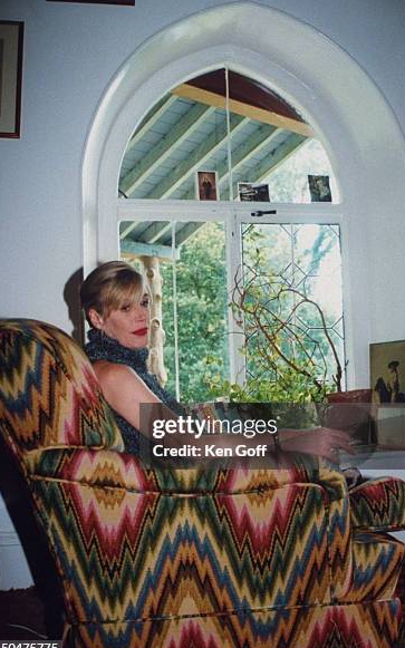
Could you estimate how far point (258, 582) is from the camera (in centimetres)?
135

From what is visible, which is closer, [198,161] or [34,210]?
[34,210]

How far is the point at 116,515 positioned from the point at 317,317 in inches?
89.1

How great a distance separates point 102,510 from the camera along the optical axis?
1.30m

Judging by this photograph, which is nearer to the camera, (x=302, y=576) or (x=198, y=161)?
(x=302, y=576)

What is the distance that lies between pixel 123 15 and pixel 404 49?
4.21 ft

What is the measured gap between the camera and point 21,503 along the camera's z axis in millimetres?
2720

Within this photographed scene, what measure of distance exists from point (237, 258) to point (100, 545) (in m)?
2.18

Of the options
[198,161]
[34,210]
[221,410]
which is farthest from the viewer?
[198,161]

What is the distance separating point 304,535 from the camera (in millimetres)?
1356

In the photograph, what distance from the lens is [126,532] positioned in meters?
1.31

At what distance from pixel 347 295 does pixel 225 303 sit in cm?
62

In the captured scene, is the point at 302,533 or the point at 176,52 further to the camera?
the point at 176,52

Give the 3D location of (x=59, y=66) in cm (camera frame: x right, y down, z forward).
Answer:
(-60, -108, 287)

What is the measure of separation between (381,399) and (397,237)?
77 centimetres

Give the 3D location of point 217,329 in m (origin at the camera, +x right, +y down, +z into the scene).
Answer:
(0.07, 0.03, 3.31)

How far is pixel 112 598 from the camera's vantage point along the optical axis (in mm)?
1307

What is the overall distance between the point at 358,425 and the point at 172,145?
1.60m

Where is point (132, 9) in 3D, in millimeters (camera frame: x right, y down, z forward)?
(-300, -1345, 2934)

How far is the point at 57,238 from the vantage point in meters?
2.81

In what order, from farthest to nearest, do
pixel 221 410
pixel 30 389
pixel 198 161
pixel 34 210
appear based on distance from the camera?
pixel 198 161
pixel 34 210
pixel 221 410
pixel 30 389

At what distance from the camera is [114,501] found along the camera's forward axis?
1.31 meters

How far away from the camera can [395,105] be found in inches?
123
